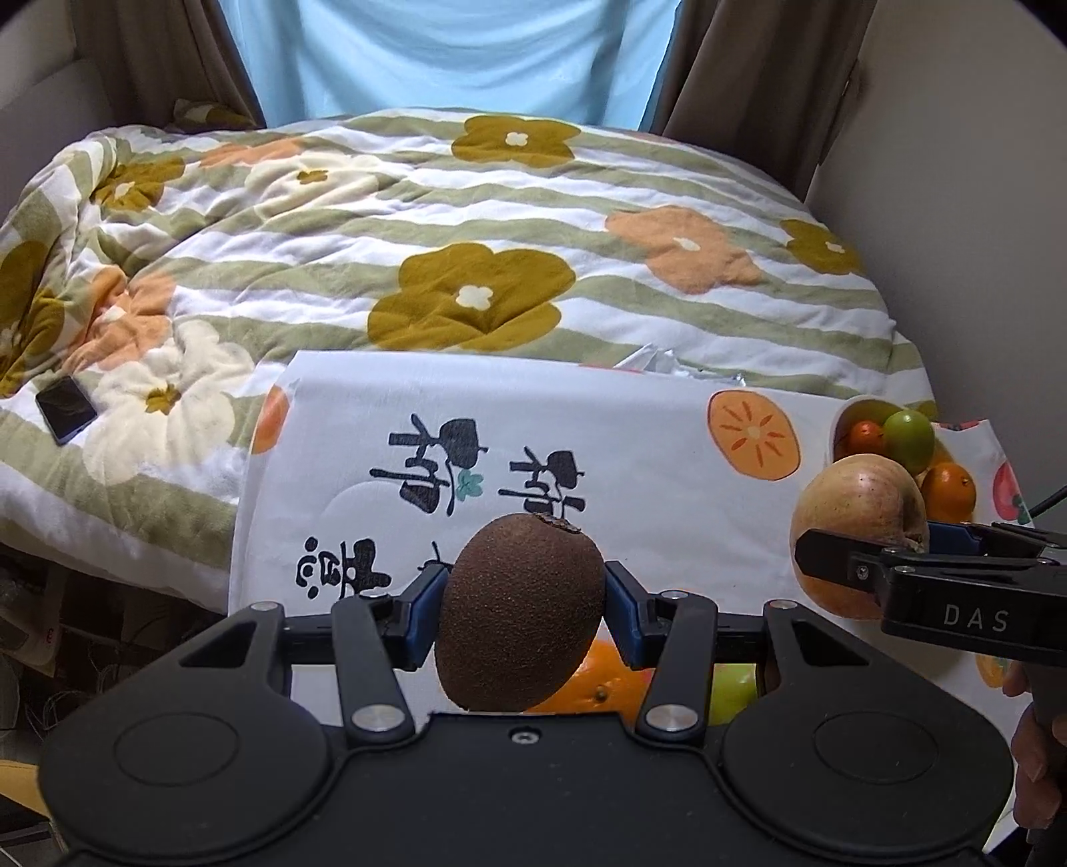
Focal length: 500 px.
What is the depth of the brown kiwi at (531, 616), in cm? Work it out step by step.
Real span ≈ 4.3 cm
Edge pixels: (441, 604), (598, 626)
Apparent span = √((598 - 441)² + (626 - 604)²) = 159 px
Distance = focal length · real span / apparent span = 500 · 4.3 / 159 = 13.5 cm
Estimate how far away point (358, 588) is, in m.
0.257
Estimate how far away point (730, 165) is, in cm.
103.6
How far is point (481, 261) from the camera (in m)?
0.691
